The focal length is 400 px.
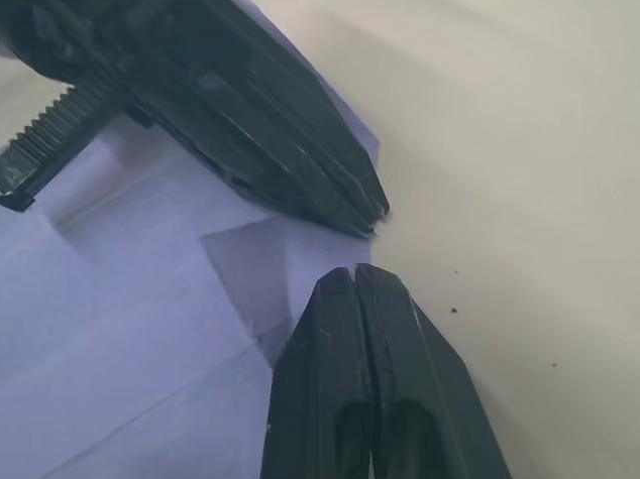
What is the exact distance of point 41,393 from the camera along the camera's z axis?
0.304 ft

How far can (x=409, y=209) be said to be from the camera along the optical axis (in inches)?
4.29

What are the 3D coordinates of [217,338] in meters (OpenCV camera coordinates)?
(-0.024, 0.023, 0.093)

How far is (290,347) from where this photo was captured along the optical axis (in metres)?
0.070

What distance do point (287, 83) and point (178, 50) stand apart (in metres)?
0.027

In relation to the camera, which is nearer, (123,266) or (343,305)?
(343,305)

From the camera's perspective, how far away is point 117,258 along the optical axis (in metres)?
0.109

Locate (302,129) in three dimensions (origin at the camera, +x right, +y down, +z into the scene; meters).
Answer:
(-0.004, -0.026, 0.094)

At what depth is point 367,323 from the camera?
7.0 centimetres

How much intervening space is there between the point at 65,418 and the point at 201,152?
6.9cm

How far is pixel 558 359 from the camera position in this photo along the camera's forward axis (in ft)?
0.276

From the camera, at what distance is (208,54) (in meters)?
0.093

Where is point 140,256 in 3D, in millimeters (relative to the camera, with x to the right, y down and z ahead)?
(-49, 5, 108)

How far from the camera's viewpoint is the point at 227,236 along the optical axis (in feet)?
0.350

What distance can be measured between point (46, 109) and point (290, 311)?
0.263ft

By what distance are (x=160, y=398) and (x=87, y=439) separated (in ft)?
0.058

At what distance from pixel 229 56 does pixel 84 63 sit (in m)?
0.037

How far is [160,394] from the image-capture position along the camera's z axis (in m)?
0.089

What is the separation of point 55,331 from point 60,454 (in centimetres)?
3.0
